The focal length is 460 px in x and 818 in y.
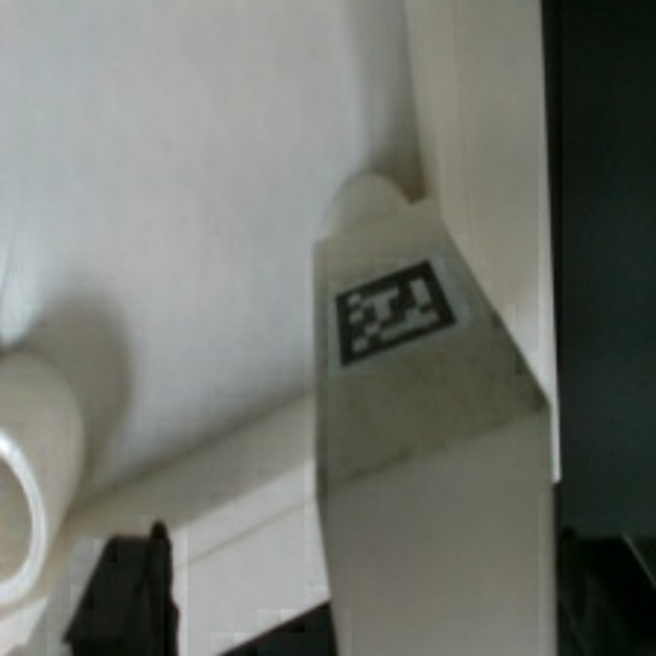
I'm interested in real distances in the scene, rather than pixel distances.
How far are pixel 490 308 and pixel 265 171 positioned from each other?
7.9 cm

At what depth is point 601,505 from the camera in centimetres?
17.4

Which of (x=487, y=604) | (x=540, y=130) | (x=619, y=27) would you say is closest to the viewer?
(x=487, y=604)

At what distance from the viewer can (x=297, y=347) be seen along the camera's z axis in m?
0.150

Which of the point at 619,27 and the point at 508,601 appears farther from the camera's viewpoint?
the point at 619,27

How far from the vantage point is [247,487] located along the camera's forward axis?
13.3 centimetres

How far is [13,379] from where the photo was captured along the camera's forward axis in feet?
0.458

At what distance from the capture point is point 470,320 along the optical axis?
0.257 ft

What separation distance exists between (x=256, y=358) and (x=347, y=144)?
0.048m

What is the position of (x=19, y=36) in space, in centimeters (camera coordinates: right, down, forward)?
(-8.6, -4.4, 12.7)

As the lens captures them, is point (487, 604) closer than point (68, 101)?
Yes

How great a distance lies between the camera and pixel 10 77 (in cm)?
12.9

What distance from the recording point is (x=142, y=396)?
151 millimetres

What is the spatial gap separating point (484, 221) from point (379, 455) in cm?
6.9

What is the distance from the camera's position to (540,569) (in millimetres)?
67

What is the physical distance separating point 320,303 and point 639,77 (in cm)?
11.2

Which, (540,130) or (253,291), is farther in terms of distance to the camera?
(253,291)

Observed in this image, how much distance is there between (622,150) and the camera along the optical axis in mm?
146

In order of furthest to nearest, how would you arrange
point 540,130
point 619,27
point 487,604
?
point 619,27 → point 540,130 → point 487,604

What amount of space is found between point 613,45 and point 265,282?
0.370 ft

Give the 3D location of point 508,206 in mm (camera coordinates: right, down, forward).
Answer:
(45, -17, 119)

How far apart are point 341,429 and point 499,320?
0.028 meters

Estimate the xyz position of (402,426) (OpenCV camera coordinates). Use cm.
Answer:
(1.0, 0.8, 6.6)
